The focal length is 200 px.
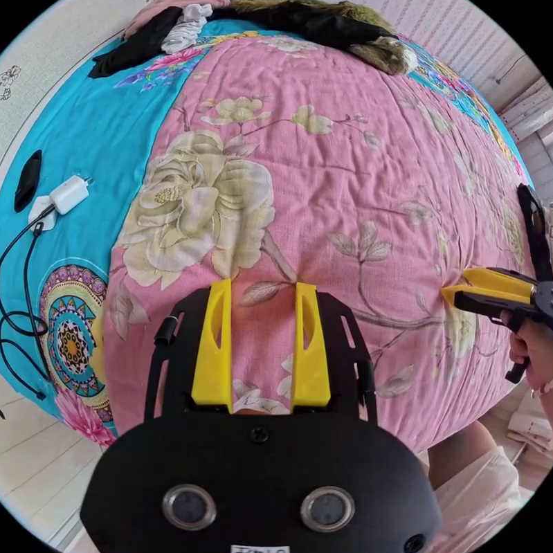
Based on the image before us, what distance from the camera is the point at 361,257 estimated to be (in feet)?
0.59

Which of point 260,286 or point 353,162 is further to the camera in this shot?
point 353,162

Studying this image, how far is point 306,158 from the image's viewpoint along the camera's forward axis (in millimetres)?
194

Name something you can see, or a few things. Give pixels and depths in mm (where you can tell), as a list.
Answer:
- pink floral quilt (320,178): 191 mm
- white garment (185,25)

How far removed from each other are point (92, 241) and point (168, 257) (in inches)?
4.53

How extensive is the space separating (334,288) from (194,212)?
150mm

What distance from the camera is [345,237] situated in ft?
0.60

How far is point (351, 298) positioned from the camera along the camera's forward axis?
0.17 meters

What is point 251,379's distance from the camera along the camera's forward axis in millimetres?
149

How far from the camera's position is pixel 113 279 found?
147mm

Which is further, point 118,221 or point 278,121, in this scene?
point 278,121

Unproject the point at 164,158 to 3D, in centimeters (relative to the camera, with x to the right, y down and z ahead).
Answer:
(-13.2, -14.3, 18.5)

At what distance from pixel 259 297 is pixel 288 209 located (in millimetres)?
87

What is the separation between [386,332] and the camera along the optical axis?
171 millimetres

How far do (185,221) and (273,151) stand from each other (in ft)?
0.40

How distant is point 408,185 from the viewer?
204 mm

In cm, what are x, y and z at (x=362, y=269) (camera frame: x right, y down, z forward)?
(8.3, -0.7, 17.8)
